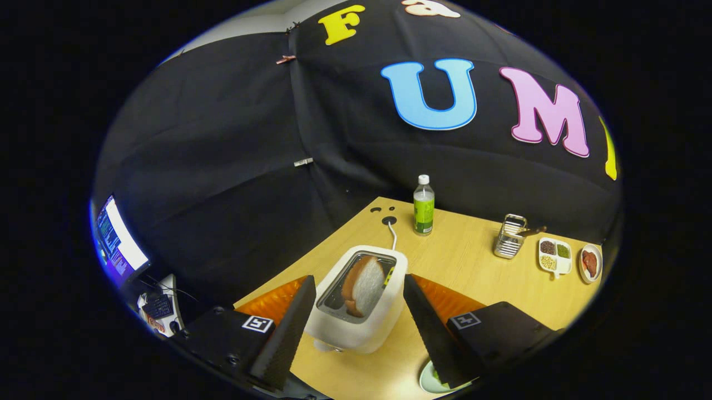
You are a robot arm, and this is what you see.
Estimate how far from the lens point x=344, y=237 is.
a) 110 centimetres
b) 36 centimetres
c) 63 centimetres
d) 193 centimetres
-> c
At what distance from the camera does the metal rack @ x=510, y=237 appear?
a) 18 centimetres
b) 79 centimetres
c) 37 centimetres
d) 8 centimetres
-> c
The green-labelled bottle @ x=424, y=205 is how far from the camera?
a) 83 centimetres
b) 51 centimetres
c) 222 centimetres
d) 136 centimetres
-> b
